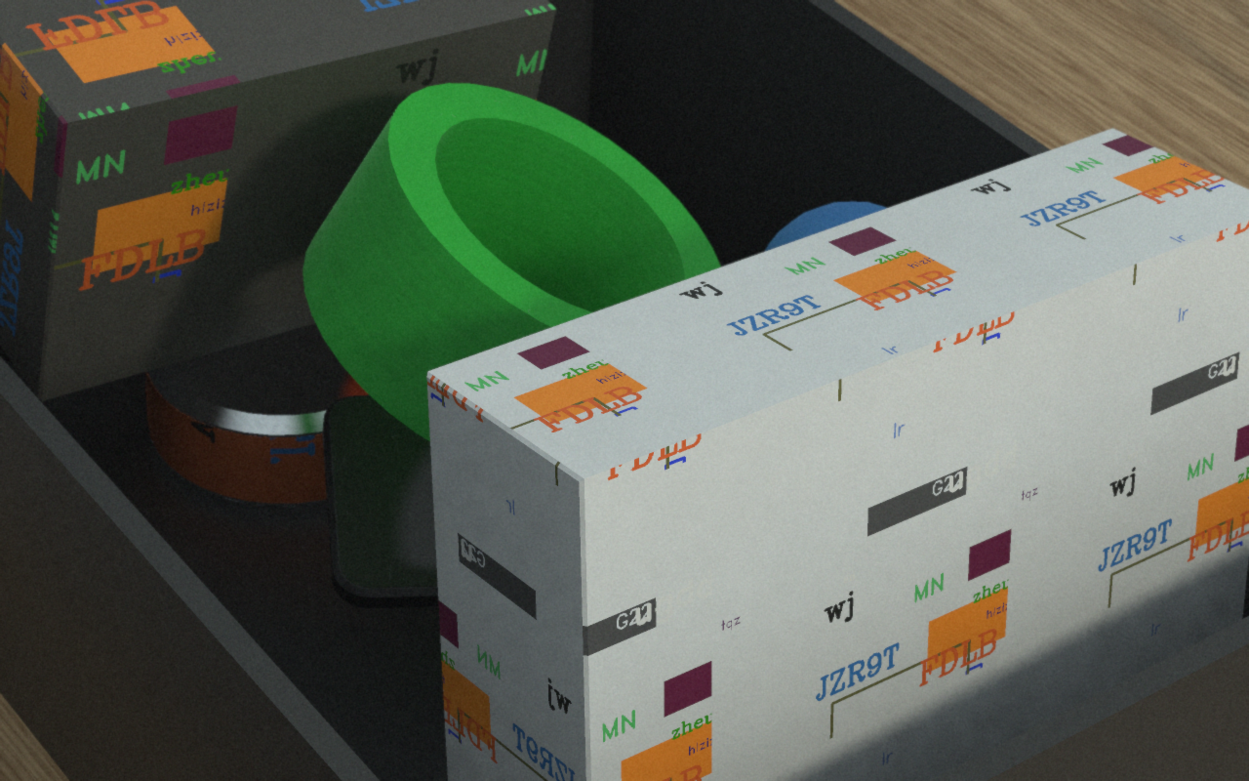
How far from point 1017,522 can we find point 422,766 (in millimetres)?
191

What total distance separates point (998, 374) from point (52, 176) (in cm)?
26.0

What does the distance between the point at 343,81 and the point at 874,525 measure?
22.3 cm

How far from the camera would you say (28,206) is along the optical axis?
808mm

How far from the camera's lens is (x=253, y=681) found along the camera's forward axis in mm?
672

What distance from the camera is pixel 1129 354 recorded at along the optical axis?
0.722 meters

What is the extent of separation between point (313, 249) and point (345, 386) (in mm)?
100

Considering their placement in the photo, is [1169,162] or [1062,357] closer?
[1062,357]

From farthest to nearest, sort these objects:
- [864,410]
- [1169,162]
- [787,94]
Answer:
[787,94] → [1169,162] → [864,410]

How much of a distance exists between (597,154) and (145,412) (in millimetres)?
190

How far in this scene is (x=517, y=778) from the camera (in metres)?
0.691

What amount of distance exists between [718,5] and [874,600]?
313 mm

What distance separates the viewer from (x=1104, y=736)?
0.678 m

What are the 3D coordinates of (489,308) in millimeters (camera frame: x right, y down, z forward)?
(-34, -21, 752)

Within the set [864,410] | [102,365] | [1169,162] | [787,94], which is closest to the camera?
[864,410]

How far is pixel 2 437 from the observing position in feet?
2.494

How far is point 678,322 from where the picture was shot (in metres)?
0.687

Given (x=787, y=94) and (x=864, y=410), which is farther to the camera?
(x=787, y=94)

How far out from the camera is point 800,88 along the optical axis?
3.079ft

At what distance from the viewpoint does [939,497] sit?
699 millimetres

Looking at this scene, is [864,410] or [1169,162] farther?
[1169,162]

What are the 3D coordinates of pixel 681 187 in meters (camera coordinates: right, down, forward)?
(0.019, -0.068, 1.016)

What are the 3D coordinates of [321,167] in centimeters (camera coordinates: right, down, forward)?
(-8.5, -6.2, 84.2)
